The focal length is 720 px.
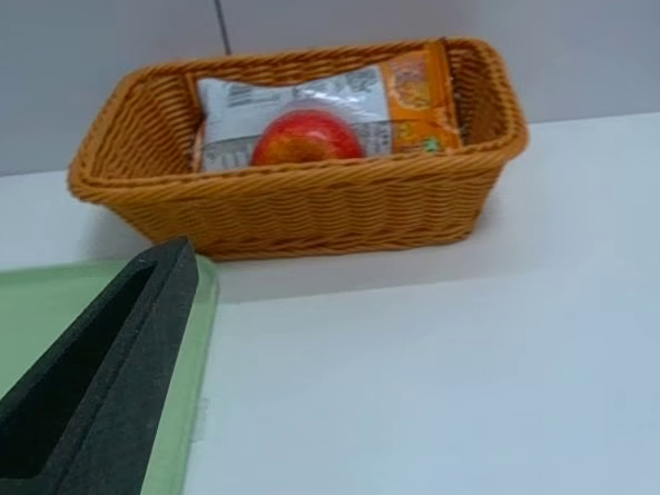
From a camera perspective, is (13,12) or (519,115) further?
(13,12)

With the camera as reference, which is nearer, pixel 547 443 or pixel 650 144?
pixel 547 443

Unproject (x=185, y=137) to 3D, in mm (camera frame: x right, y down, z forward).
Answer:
(-116, -89, 611)

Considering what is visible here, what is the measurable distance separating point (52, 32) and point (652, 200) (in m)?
0.476

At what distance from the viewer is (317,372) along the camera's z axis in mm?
423

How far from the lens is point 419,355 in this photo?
422 mm

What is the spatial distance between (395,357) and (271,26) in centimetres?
30.1

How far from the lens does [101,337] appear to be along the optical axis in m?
0.097

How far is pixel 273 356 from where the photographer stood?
1.438 feet

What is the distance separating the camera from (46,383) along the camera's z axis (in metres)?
0.088

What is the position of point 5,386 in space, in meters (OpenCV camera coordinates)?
(-0.192, 0.083, 0.446)

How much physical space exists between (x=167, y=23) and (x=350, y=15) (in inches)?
5.59

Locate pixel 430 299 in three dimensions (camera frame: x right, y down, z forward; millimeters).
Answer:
(65, 34, 461)

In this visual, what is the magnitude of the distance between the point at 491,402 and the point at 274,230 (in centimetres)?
19.0

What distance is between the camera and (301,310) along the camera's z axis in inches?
18.40

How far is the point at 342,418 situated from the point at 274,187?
5.73 inches

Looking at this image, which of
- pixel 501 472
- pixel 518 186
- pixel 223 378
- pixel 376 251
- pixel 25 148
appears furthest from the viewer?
pixel 25 148

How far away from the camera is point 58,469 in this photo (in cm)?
7.5

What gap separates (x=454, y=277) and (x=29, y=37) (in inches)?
15.09

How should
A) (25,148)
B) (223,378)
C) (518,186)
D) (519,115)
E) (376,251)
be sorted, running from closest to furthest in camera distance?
(223,378), (519,115), (376,251), (518,186), (25,148)

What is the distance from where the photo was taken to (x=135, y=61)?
1.991ft

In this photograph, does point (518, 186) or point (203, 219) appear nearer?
point (203, 219)

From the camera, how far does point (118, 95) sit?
55.3cm
